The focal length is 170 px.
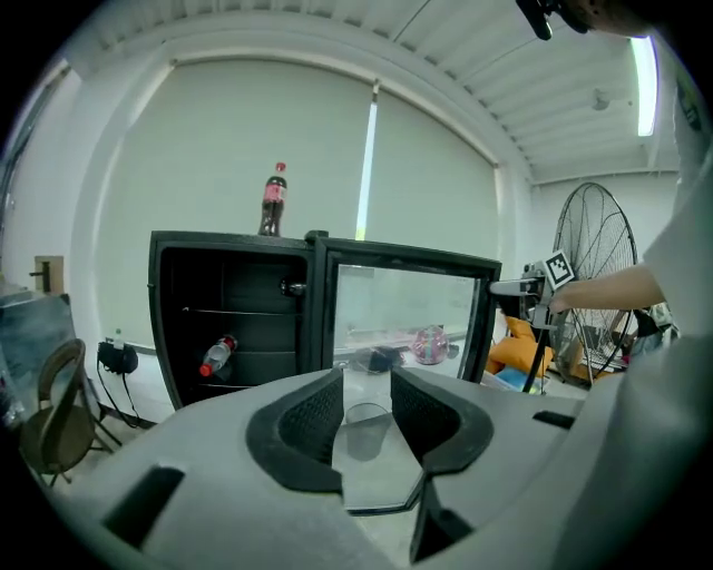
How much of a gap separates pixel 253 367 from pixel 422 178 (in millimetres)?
1547

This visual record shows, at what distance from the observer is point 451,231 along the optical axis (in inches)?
50.50

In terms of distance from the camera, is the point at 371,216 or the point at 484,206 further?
the point at 484,206

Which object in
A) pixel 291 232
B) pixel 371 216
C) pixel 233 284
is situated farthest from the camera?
pixel 371 216

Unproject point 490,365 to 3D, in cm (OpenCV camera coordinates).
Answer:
(113.1, 70.9, 117.2)

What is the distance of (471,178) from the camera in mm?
1355

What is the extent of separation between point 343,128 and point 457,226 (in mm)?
1164

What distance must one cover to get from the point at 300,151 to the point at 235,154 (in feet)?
1.182

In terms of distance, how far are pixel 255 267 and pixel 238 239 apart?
32.8 centimetres

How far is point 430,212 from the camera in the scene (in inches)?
46.17

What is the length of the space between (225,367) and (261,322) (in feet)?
0.684

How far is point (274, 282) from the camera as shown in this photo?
1.956 ft

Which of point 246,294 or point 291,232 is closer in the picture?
point 246,294

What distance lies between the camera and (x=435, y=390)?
0.066 meters

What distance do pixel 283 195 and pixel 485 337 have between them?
628 millimetres

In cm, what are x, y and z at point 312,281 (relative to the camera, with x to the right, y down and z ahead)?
(-8.3, -0.6, 28.0)

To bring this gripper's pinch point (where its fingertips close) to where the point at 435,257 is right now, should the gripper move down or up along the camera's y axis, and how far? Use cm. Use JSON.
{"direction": "up", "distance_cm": 10.4}

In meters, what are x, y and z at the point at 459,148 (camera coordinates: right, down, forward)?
(0.982, -1.361, 1.263)

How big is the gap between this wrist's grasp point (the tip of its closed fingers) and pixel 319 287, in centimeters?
19.2

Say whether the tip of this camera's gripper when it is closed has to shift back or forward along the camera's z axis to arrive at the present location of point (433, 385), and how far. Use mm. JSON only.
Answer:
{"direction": "back", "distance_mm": 40}

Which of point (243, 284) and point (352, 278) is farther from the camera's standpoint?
point (243, 284)

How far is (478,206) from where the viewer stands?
142.3cm

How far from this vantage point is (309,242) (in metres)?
0.323

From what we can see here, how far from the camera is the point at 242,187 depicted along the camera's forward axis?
0.696 m

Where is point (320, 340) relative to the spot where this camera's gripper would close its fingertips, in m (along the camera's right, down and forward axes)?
(-0.081, 0.046, 0.179)

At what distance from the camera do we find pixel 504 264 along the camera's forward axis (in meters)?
1.597

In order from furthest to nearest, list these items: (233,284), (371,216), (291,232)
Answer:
(371,216) → (291,232) → (233,284)
